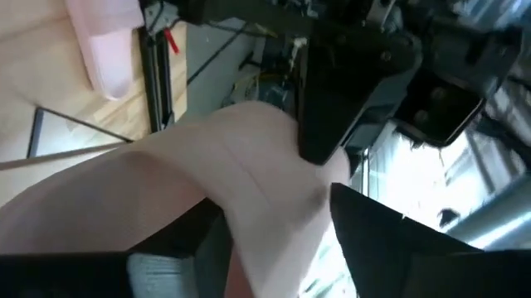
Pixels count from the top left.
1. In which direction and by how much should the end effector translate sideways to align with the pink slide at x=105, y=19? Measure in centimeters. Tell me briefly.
That's 22.5 cm to the left.
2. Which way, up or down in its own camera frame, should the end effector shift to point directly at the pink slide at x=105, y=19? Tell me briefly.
Up, in its own frame.
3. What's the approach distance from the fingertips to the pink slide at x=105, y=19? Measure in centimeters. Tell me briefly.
That'd be 30.4 cm.
